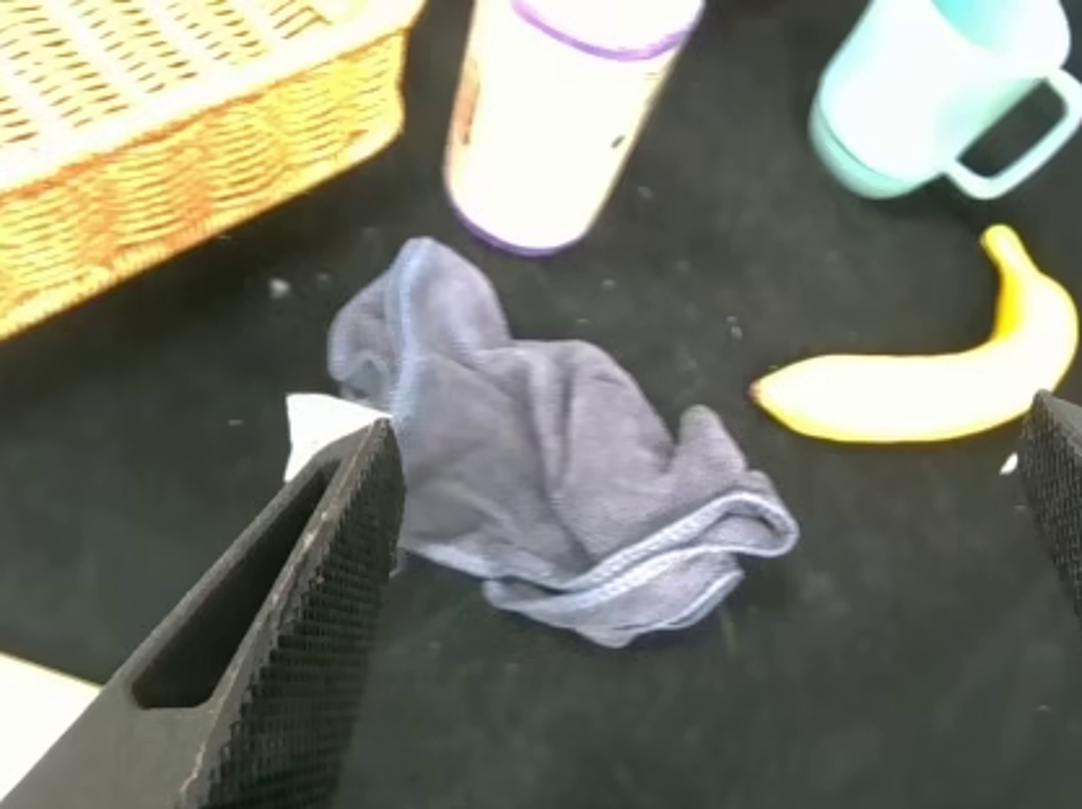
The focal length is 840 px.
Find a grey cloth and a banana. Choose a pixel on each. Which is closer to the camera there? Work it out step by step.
Grey cloth: pixel (598, 514), depth ≈ 25.0 cm
Banana: pixel (862, 400), depth ≈ 33.3 cm
Comparison: 25.0 < 33.3
Closer to the camera: grey cloth
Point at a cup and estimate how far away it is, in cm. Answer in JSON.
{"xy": [937, 63], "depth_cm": 33.0}
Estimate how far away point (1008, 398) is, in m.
0.360
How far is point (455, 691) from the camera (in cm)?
26.6
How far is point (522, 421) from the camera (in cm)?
26.6
